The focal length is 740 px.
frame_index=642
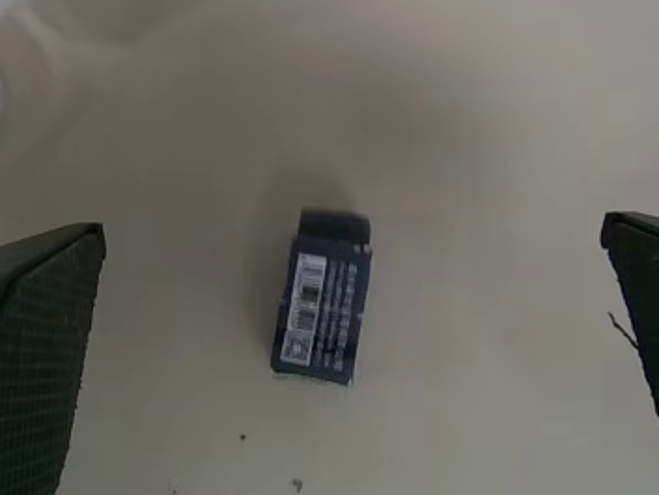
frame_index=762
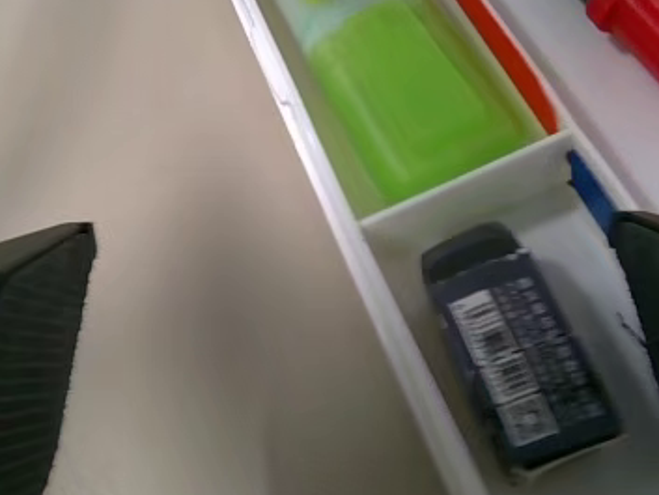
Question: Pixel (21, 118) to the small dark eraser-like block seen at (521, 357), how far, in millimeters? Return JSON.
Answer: {"result_mm": 121}

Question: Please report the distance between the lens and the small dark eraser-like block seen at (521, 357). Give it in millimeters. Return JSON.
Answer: {"result_mm": 108}

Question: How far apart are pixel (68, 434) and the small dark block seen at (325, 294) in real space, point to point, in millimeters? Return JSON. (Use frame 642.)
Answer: {"result_mm": 64}

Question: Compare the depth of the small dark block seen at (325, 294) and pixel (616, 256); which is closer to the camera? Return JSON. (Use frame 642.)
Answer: {"result": "pixel (616, 256)"}

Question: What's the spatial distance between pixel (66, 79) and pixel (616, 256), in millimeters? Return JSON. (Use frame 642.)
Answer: {"result_mm": 117}

